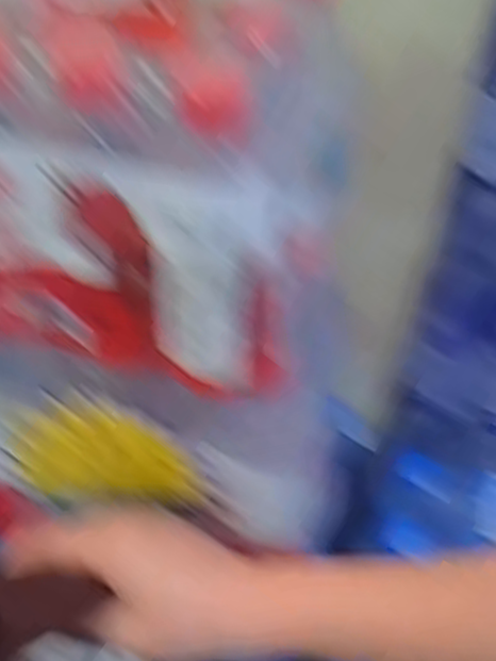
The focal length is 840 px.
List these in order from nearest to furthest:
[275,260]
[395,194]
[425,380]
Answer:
[275,260], [395,194], [425,380]

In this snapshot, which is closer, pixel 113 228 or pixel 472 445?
pixel 113 228

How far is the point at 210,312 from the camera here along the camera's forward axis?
399 millimetres

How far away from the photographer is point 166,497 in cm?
53.7

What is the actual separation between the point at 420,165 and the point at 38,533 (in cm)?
36.4

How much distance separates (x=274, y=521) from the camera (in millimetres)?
534

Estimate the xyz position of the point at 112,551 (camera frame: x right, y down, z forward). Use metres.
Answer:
(-0.069, 0.113, 0.424)

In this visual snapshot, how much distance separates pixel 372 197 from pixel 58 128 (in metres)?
0.297

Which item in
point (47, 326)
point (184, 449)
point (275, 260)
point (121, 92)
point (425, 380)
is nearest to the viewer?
point (121, 92)

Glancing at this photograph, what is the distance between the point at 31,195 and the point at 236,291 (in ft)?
0.359

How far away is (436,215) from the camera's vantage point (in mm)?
626

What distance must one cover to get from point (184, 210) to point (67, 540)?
0.184 m

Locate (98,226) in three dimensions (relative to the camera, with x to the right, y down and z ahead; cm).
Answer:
(-7.1, -4.9, 39.1)

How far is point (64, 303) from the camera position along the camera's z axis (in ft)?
1.444

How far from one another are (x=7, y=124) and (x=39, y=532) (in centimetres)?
20.6

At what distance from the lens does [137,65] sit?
1.187ft

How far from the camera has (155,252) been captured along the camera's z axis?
1.272 feet

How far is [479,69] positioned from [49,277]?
0.303 meters

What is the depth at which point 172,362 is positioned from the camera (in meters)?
0.435

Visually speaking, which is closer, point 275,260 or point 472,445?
point 275,260

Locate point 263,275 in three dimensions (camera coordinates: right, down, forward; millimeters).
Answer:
(7, -26, 396)

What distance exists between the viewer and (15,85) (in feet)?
1.272

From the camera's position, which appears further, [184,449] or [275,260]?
[184,449]
